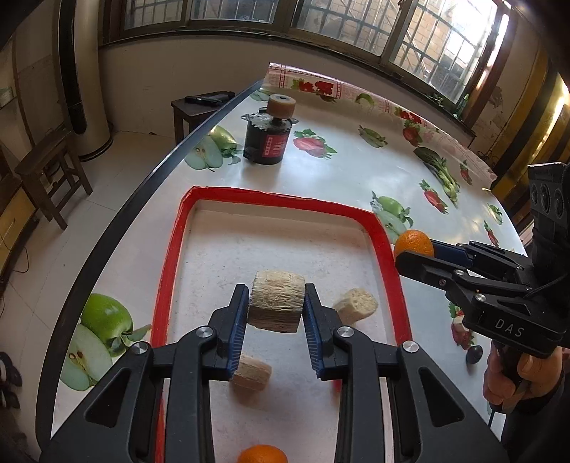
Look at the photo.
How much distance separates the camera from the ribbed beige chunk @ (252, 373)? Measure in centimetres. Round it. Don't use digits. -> Twelve centimetres
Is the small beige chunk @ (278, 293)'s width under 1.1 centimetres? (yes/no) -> No
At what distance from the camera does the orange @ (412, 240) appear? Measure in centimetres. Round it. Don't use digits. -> Fourteen centimetres
